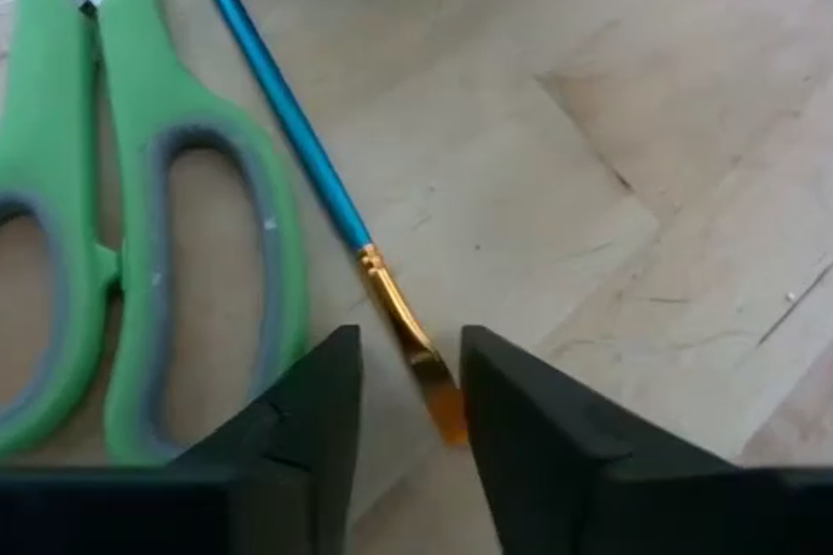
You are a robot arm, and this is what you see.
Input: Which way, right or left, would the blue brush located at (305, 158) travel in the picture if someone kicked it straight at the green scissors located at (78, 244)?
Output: left
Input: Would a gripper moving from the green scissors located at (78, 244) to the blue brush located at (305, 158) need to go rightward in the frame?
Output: yes
